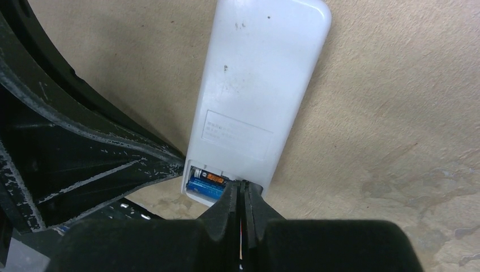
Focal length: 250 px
So is the blue battery seen at (205, 188) left of the fingers, or right of them? Reply in plain English.
Answer:
To bring the tool in line with the blue battery seen at (205, 188), nudge it left.
